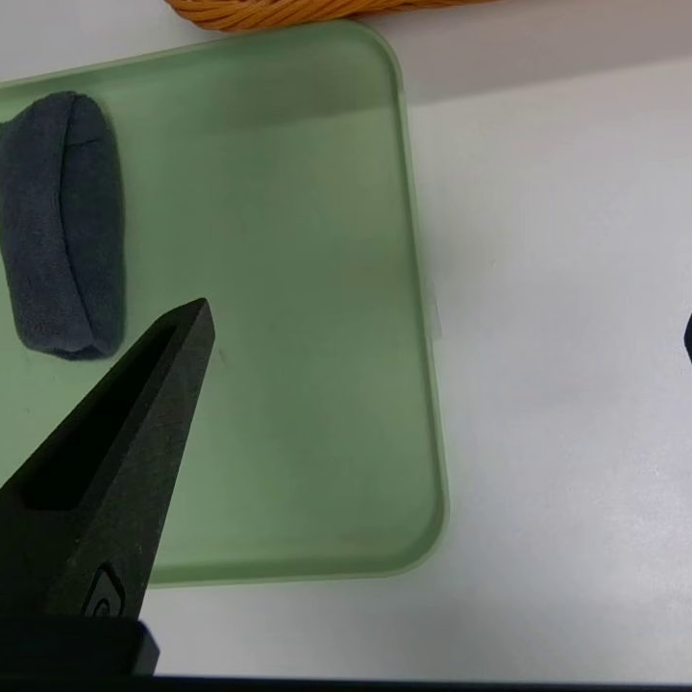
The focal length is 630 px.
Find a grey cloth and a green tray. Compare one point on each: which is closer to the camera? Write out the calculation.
Grey cloth: pixel (57, 164), depth ~ 28.6 cm
Green tray: pixel (258, 121), depth ~ 31.8 cm
Comparison: 28.6 < 31.8
Answer: grey cloth
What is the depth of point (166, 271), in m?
0.33
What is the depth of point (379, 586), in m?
0.31
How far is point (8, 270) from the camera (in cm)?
29.0
